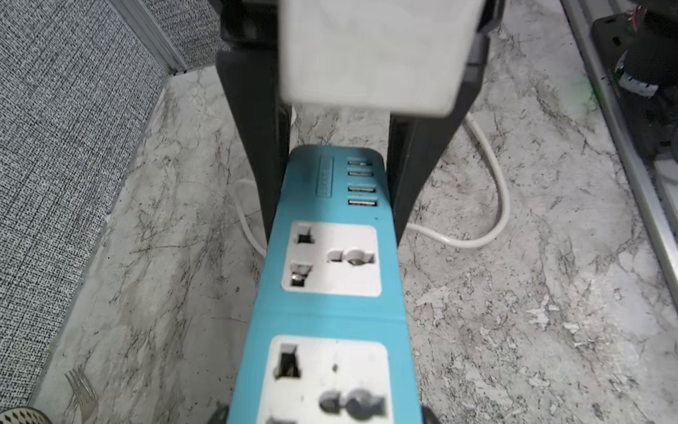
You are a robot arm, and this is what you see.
Estimate the true distance between the power strip near (327, 323) and the spot at (439, 367).
=> roughly 258 millimetres
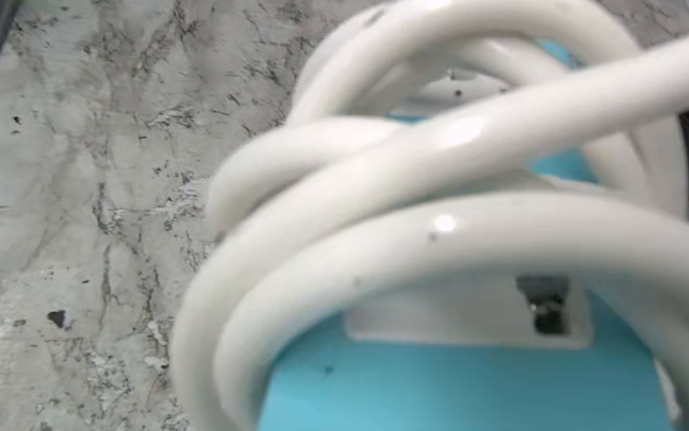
Estimate the true distance between the spot at (96, 169) and the light-blue rectangular plastic power strip near (459, 400).
=> roughly 354 millimetres
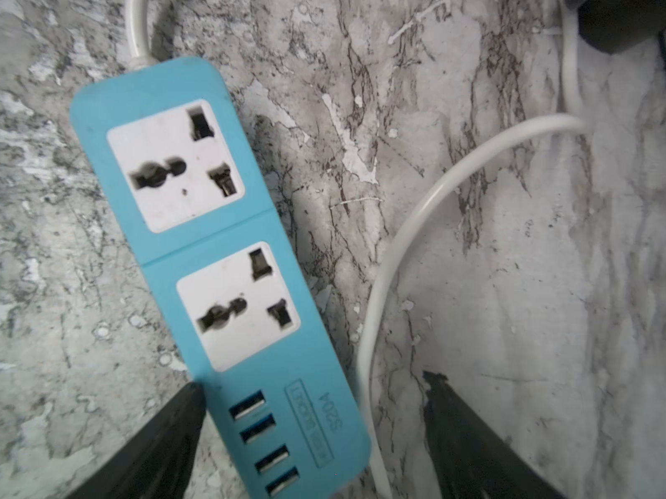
Estimate the true distance between the spot at (574, 288) and the light-blue power strip near (204, 241).
=> roughly 230 millimetres
